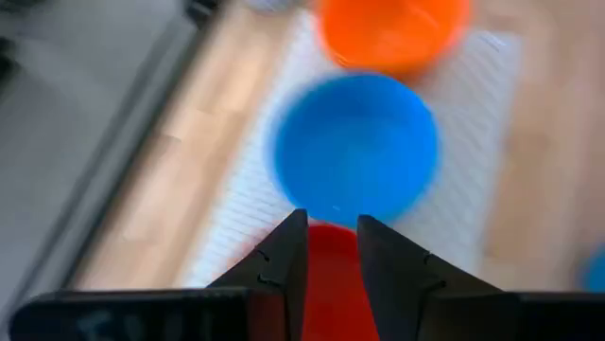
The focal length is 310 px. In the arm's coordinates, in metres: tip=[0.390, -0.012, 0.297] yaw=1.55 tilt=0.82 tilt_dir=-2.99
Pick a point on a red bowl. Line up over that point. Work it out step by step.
Red bowl: pixel (330, 283)
Where the gripper would land: (350, 274)
Offset right in the picture ~ -0.015 m
Offset up in the picture ~ -0.006 m
Picture right, in the arm's axes = (cos(yaw), sin(yaw)) = (cos(1.55), sin(1.55)) = (0.021, 1.000)
Picture up, in the arm's axes = (-sin(yaw), cos(yaw)) = (-1.000, 0.021)
Move = offset right * picture right + offset up * picture up = -0.015 * (0.021, 1.000) + (-0.006) * (-1.000, 0.021) = (0.006, -0.015) m
New position = tip + move = (0.390, -0.012) + (0.006, -0.015) = (0.396, -0.027) m
Length of the move = sqrt(0.006**2 + (-0.015)**2) = 0.016 m
Lined up to begin with (within 0.02 m)? 0.016 < 0.02, so yes
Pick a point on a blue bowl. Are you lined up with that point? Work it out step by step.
Blue bowl: pixel (356, 150)
Where the gripper would land: (350, 274)
Offset right in the picture ~ 0.012 m
Offset up in the picture ~ 0.102 m
Picture right, in the arm's axes = (cos(yaw), sin(yaw)) = (cos(1.55), sin(1.55)) = (0.021, 1.000)
Picture up, in the arm's axes = (-sin(yaw), cos(yaw)) = (-1.000, 0.021)
Move = offset right * picture right + offset up * picture up = 0.012 * (0.021, 1.000) + 0.102 * (-1.000, 0.021) = (-0.102, 0.014) m
New position = tip + move = (0.390, -0.012) + (-0.102, 0.014) = (0.288, 0.002) m
Length of the move = sqrt((-0.102)**2 + 0.014**2) = 0.103 m
Lined up (within 0.02 m)? 0.103 >= 0.02, so no
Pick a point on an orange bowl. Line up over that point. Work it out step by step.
Orange bowl: pixel (392, 34)
Where the gripper would land: (350, 274)
Offset right in the picture ~ 0.055 m
Offset up in the picture ~ 0.217 m
Picture right, in the arm's axes = (cos(yaw), sin(yaw)) = (cos(1.55), sin(1.55)) = (0.021, 1.000)
Picture up, in the arm's axes = (-sin(yaw), cos(yaw)) = (-1.000, 0.021)
Move = offset right * picture right + offset up * picture up = 0.055 * (0.021, 1.000) + 0.217 * (-1.000, 0.021) = (-0.216, 0.060) m
New position = tip + move = (0.390, -0.012) + (-0.216, 0.060) = (0.174, 0.048) m
Length of the move = sqrt((-0.216)**2 + 0.060**2) = 0.224 m
Lined up to begin with (within 0.02 m)? 0.224 >= 0.02, so no
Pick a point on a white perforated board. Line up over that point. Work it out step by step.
White perforated board: pixel (477, 123)
Where the gripper would land: (350, 274)
Offset right in the picture ~ 0.171 m
Offset up in the picture ~ 0.201 m
Picture right, in the arm's axes = (cos(yaw), sin(yaw)) = (cos(1.55), sin(1.55)) = (0.021, 1.000)
Picture up, in the arm's axes = (-sin(yaw), cos(yaw)) = (-1.000, 0.021)
Move = offset right * picture right + offset up * picture up = 0.171 * (0.021, 1.000) + 0.201 * (-1.000, 0.021) = (-0.197, 0.175) m
New position = tip + move = (0.390, -0.012) + (-0.197, 0.175) = (0.193, 0.163) m
Length of the move = sqrt((-0.197)**2 + 0.175**2) = 0.264 m
Lined up to begin with (within 0.02 m)? 0.264 >= 0.02, so no
